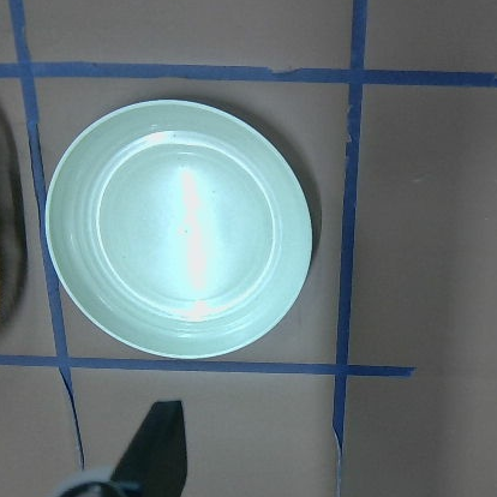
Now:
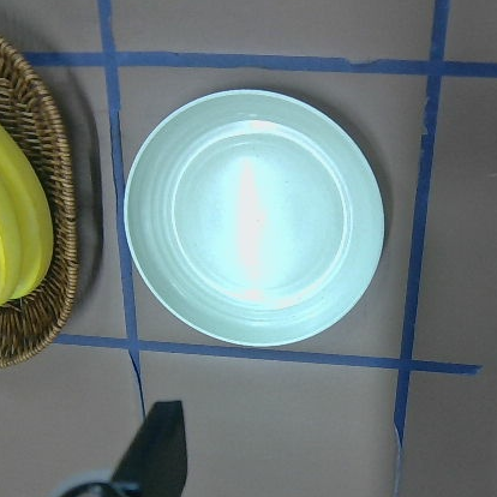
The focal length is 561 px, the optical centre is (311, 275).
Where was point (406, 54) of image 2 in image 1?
[327, 63]
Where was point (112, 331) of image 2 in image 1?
[40, 350]
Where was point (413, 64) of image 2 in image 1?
[334, 72]
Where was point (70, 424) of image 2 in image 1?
[0, 447]
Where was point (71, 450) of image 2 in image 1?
[3, 474]
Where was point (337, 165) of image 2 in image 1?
[263, 173]
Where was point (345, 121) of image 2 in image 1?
[269, 130]
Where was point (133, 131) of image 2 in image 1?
[53, 143]
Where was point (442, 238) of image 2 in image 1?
[371, 243]
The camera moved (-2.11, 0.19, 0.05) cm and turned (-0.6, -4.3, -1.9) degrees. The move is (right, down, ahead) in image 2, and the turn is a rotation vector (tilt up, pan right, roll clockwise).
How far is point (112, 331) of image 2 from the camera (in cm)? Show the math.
Match in image 1: (40, 350)
Lens distortion: small
Without the rotation = (40, 350) rotated by (0.6, 4.3, 1.9) degrees = (88, 334)
Shift in x = 88 - 112 = -24 px
Pixels from centre = 88 - 311 = -223 px
Depth = (focal length × move right - pixels from centre × move ahead) / shift = (561 × (-2.11) - (-223) × 0.05) / (-24) = (-1183.71 - (-11.15)) / (-24) = -1172.56 / (-24) = 48.9 cm
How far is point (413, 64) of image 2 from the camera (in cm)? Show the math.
Match in image 1: (334, 72)
Lens distortion: small
Without the rotation = (334, 72) rotated by (0.6, 4.3, 1.9) degrees = (383, 66)
Shift in x = 383 - 413 = -30 px
Pixels from centre = 383 - 311 = 72 px
Depth = (focal length × move right - pixels from centre × move ahead) / shift = (561 × (-2.11) - 72 × 0.05) / (-30) = (-1183.71 - 3.6) / (-30) = -1187.31 / (-30) = 39.6 cm
